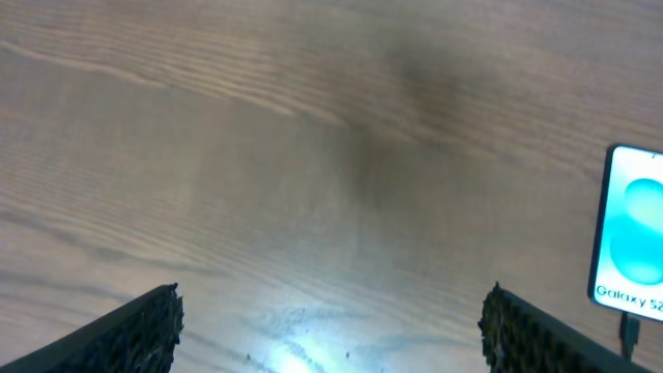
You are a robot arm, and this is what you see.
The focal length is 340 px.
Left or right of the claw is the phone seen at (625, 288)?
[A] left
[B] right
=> B
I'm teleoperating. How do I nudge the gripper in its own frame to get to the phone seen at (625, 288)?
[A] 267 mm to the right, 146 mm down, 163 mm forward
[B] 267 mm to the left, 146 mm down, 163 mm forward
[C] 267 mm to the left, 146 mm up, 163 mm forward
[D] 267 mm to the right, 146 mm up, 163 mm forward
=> A
